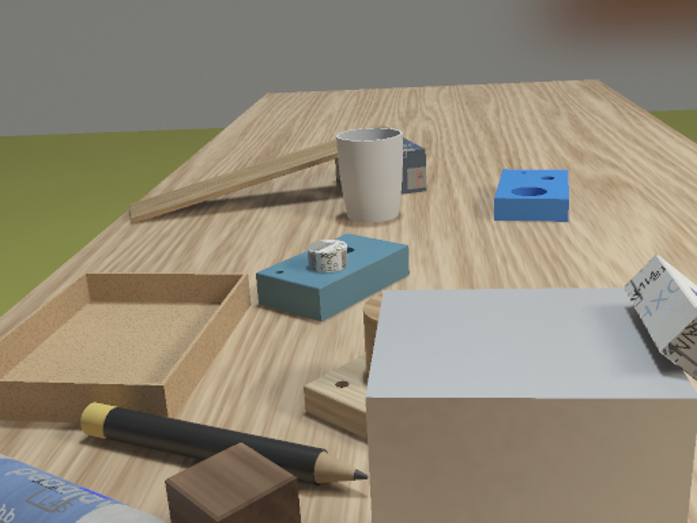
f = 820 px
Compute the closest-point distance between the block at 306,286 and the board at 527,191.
5.1 inches
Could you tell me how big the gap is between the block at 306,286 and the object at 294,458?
5.2 inches
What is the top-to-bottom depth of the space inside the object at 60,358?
0.7 inches
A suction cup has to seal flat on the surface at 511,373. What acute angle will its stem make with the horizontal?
90 degrees
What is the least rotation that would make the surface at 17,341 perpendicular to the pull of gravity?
90 degrees
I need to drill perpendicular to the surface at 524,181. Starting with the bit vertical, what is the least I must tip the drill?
1 degree
